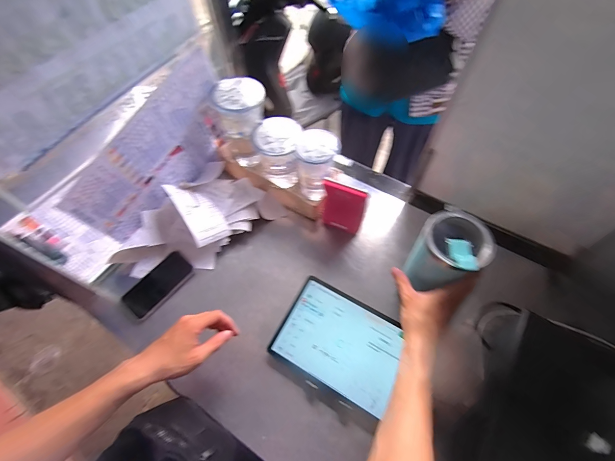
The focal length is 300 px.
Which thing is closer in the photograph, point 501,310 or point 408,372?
point 408,372

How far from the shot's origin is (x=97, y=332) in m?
1.394

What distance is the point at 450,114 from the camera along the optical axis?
0.608 meters

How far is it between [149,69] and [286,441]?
2.190 feet

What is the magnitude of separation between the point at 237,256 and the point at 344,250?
9.58 inches

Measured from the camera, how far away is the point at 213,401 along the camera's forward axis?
53.9 cm

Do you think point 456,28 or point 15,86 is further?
point 456,28

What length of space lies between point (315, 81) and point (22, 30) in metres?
1.787

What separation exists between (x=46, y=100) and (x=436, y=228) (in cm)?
58.2

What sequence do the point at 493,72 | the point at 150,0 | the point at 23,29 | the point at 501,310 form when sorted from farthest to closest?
the point at 501,310
the point at 493,72
the point at 150,0
the point at 23,29

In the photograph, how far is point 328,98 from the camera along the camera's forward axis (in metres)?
1.856

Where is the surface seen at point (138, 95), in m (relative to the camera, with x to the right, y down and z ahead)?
(-0.292, -0.234, 0.527)

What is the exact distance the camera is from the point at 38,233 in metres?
0.703

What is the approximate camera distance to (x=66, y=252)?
66.3 cm

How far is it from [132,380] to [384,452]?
325mm

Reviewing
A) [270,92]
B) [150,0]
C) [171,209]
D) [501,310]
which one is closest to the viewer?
[150,0]

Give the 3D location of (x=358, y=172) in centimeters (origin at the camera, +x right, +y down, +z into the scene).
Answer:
(14.3, -16.5, 85.9)

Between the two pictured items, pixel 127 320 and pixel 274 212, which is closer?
pixel 127 320

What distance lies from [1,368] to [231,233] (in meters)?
1.497

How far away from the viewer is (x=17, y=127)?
1.335 ft

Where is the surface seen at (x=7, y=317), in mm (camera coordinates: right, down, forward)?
(-1396, 405, 1418)

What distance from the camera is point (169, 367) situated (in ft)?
1.368

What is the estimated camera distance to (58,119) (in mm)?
444
